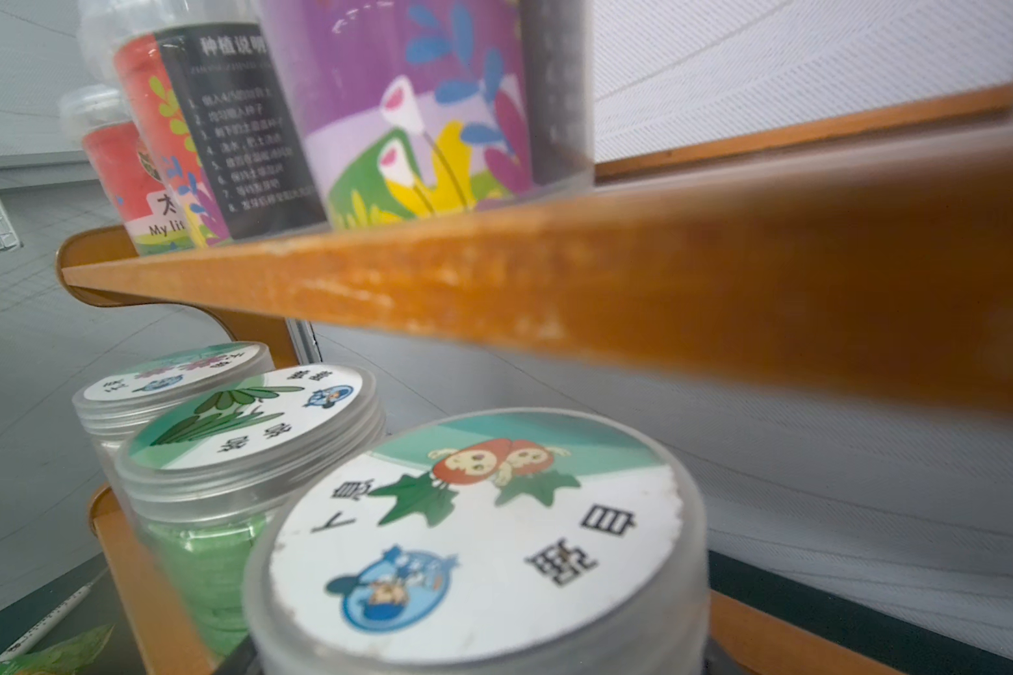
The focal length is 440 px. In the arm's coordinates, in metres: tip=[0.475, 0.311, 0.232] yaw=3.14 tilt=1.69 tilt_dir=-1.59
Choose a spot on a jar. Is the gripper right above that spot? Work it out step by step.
Jar: pixel (475, 586)
Going straight down, the gripper lands at: (470, 628)
Gap right in the picture ≈ 0.005 m
Gap up in the picture ≈ -0.023 m, ignoring height (the point only appears above the landing spot because of the viewpoint)
Picture right, in the arm's axes = (cos(yaw), sin(yaw)) = (cos(3.14), sin(3.14)) = (-1.000, 0.002)
Picture up, in the arm's axes = (-sin(yaw), cos(yaw)) = (-0.002, -1.000)
Move = gap right × picture right + gap up × picture up = 0.005 × (-1.000, 0.002) + (-0.023) × (-0.002, -1.000) = (-0.005, 0.023) m
New position = tip + move = (0.475, 0.311) + (-0.005, 0.023) = (0.470, 0.334) m
Length of the move = √((-0.005)² + 0.023²) = 0.024 m
Lined up (within 0.02 m)? 0.024 ≥ 0.02, so no
